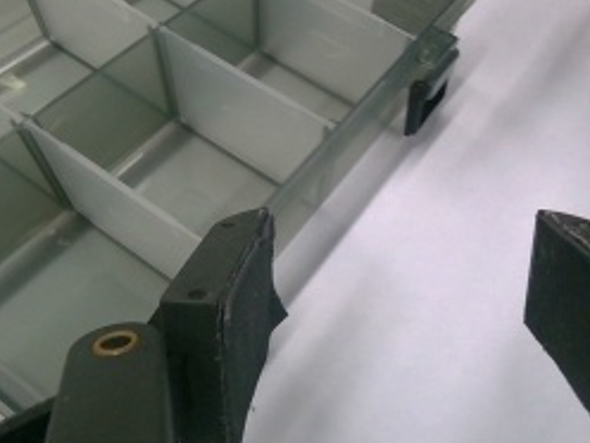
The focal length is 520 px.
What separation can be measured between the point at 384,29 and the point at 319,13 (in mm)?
26

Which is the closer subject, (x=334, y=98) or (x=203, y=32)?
(x=203, y=32)

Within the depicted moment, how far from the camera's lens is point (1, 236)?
15.7 cm

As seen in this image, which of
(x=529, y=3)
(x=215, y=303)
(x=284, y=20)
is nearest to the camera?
(x=215, y=303)

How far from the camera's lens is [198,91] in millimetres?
172

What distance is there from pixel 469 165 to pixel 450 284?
0.053 meters

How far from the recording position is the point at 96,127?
0.162 meters

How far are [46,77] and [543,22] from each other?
0.221m

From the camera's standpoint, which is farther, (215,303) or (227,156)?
(227,156)

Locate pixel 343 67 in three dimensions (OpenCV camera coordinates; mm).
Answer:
(19, -57, 193)

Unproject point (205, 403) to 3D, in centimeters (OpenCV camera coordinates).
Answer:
(-1.2, 2.5, 7.0)

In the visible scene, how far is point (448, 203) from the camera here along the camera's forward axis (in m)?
0.185

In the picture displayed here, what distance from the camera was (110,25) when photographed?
17.7 centimetres

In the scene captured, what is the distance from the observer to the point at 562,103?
216 millimetres

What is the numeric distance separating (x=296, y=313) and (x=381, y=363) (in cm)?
3.0

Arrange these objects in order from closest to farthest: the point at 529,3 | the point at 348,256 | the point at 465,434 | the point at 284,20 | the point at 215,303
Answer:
1. the point at 215,303
2. the point at 465,434
3. the point at 348,256
4. the point at 284,20
5. the point at 529,3

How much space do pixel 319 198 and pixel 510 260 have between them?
0.231 feet

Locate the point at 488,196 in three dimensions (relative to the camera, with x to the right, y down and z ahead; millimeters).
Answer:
(73, -9, 188)

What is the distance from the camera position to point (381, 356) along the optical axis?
0.155 meters

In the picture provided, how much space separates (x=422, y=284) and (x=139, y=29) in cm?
12.1

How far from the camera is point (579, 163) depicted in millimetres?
199

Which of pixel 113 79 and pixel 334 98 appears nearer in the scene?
pixel 113 79

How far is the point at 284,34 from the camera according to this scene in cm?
20.1
